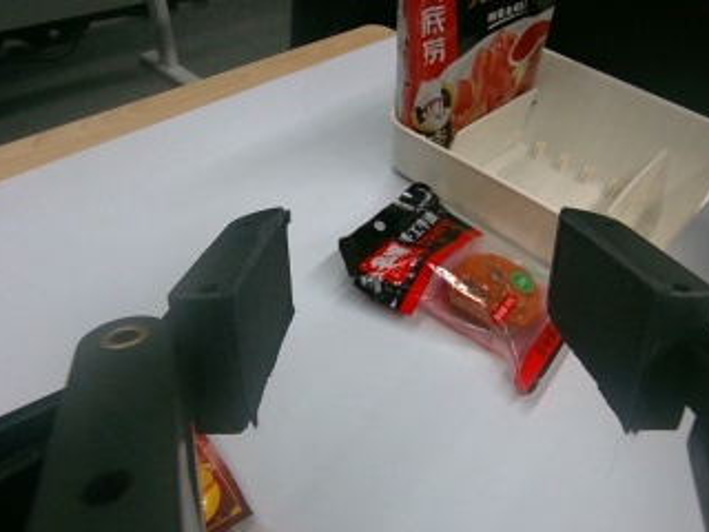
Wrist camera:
Prompt: From the camera, how far is point [413, 426]?
Response: roughly 255 mm

Prompt: please estimate depth for point [459, 495]
Response: roughly 231 mm

Prompt: Work out how far point [125, 160] is from the camera's viewpoint.
Response: roughly 396 mm

Prompt: Is point [136, 72] nearer the camera than point [348, 69], or is it the reverse?
Response: point [348, 69]

Prompt: Does point [424, 258] or point [191, 189] sit farther from the camera?
Response: point [191, 189]

Prompt: How much distance lies between point [348, 69] and point [424, 258], point to point?
Response: roughly 321 mm

Prompt: distance from point [191, 189] to point [125, 160]?
Response: roughly 66 mm

